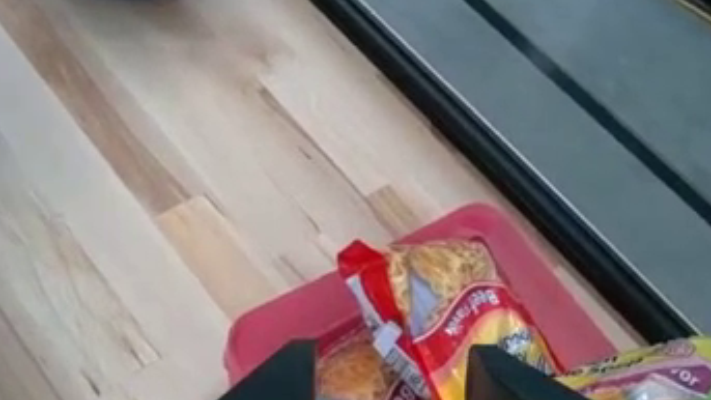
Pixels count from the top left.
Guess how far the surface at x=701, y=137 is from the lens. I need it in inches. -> About 85.1 in.
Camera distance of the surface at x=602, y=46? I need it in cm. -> Maybe 230.5 cm.
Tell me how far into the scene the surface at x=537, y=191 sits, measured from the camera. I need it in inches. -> Depth: 19.3 in.
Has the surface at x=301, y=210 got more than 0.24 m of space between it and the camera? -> Yes.
